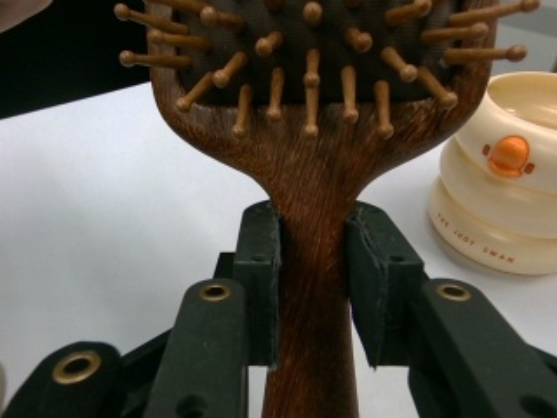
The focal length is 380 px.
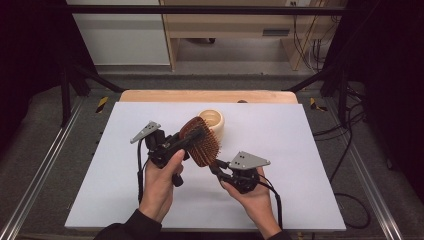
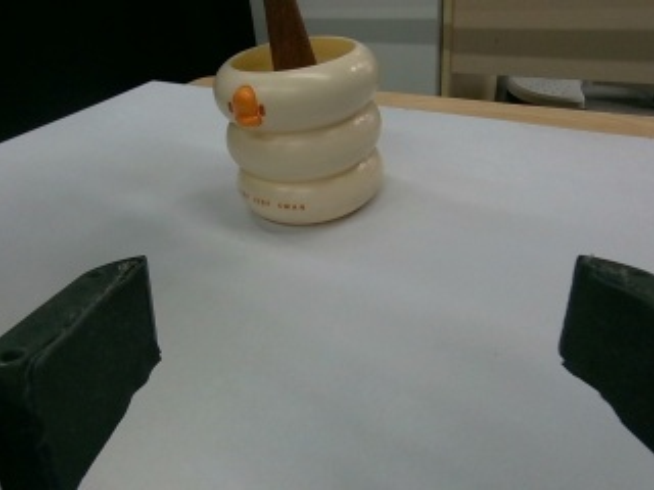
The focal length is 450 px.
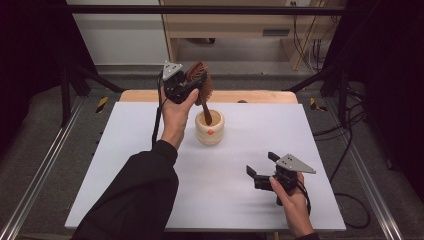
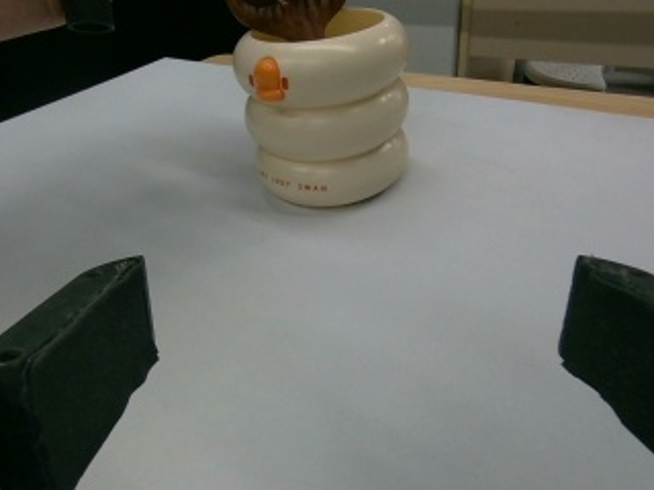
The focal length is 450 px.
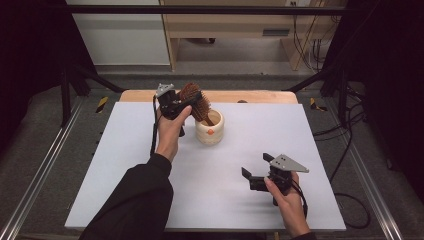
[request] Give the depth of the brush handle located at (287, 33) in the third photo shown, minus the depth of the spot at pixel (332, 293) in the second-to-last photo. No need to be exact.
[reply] 39 mm
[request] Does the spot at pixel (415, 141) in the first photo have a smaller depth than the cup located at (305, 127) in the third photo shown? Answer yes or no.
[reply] yes
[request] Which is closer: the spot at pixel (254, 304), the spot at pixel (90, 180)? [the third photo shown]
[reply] the spot at pixel (254, 304)
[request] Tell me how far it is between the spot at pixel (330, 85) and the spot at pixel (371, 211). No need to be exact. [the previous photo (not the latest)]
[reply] 82 mm
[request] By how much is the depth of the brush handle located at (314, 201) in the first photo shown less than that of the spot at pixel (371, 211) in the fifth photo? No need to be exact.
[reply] 195 mm
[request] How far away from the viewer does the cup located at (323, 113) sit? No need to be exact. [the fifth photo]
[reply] 245 mm
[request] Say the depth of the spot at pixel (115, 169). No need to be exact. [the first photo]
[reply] 341 mm
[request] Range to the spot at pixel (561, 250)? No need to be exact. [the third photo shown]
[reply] 250 mm
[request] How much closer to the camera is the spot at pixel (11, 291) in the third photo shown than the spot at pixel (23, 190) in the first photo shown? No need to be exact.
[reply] 45 mm
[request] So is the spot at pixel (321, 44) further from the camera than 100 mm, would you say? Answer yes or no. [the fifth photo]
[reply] yes
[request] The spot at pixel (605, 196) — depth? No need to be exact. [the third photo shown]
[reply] 286 mm
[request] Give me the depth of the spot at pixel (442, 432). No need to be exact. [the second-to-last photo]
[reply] 162 mm
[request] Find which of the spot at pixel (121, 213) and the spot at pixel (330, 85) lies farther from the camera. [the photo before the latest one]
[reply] the spot at pixel (121, 213)
